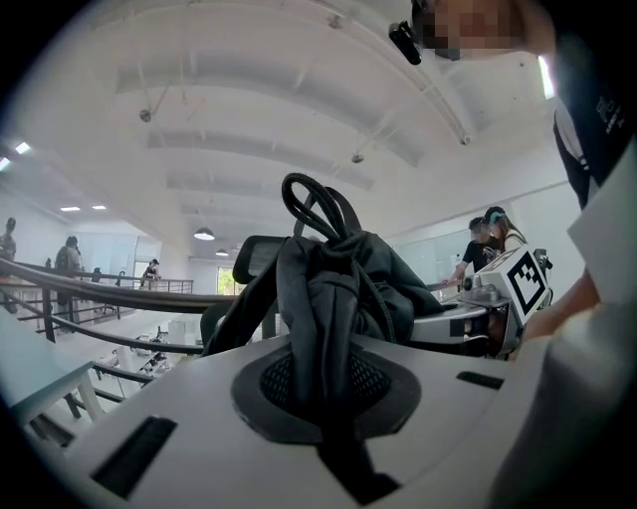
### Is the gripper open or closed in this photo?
It cannot be determined clearly.

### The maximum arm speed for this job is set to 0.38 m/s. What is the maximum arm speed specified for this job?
0.38 m/s

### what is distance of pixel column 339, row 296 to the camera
Somewhere near 0.3 ft.

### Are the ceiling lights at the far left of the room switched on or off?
Switched on

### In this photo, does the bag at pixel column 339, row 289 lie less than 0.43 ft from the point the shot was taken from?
Yes.

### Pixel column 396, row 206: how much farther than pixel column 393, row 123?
Depth difference is 4.9 ft.

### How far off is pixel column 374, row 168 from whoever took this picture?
It's about 10.5 ft away.

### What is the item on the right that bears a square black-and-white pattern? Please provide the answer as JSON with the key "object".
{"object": "white box-like device with a fiducial marker"}

